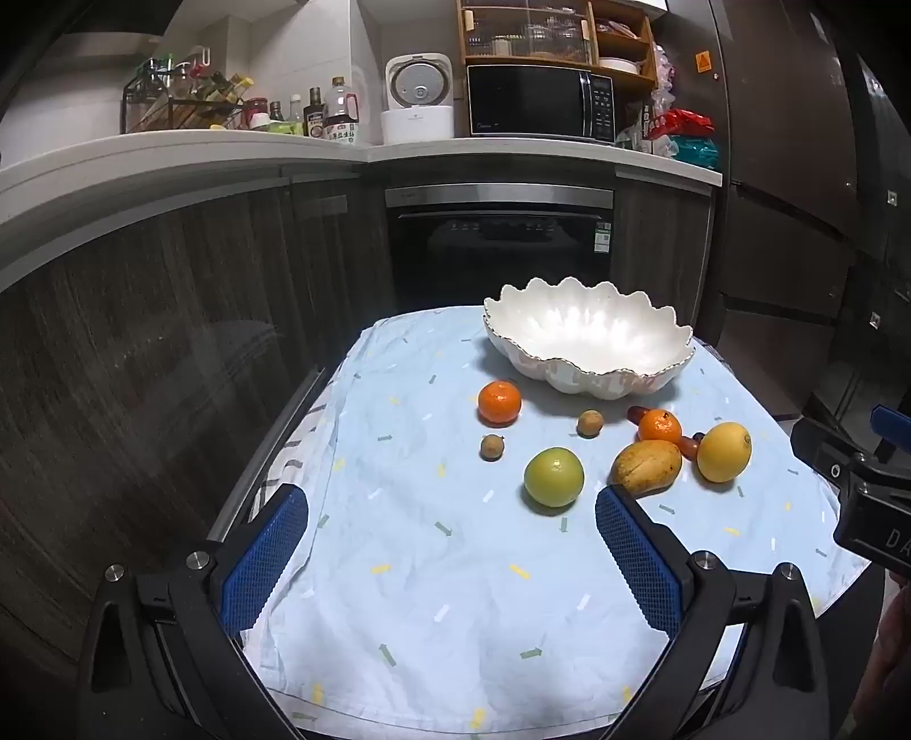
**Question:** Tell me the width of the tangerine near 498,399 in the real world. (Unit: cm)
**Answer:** about 4.4 centimetres

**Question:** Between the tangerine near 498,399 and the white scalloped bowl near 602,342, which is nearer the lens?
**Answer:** the tangerine

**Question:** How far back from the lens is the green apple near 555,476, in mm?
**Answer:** about 247 millimetres

